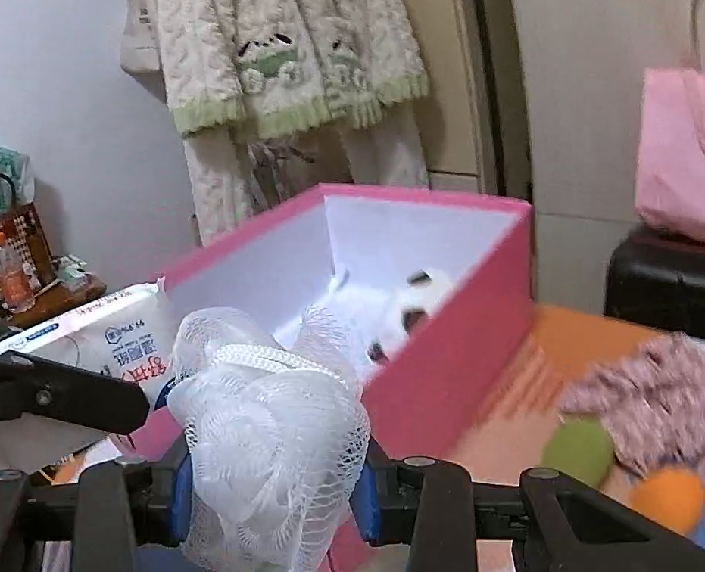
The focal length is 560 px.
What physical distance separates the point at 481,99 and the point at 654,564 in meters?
1.303

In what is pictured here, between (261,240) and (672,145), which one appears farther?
(672,145)

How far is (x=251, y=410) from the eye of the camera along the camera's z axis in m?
0.124

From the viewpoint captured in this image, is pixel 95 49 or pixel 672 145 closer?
pixel 672 145

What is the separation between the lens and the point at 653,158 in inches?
32.76

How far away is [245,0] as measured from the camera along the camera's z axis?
0.936 meters

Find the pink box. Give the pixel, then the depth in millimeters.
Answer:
[433,393], 308 millimeters

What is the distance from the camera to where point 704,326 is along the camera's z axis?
0.778 m

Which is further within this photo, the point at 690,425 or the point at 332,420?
the point at 690,425

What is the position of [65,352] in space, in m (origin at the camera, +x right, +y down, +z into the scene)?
(-0.099, 0.023, 0.178)

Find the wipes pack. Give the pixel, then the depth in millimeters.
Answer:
(107, 344), 189 millimeters

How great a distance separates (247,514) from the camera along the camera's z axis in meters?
0.115

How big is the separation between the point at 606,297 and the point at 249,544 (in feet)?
2.970

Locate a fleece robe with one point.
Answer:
(282, 38)

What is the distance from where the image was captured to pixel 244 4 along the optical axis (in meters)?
0.938

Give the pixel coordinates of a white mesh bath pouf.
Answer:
(270,431)

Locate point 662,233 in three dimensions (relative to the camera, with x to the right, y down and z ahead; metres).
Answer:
(0.555, -0.098, 0.897)

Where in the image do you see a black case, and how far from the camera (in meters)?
(702, 291), 0.771 meters

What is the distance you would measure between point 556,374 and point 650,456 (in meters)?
0.122

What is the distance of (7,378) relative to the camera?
144 mm

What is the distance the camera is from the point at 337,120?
3.649ft

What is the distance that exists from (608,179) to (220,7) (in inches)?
30.97
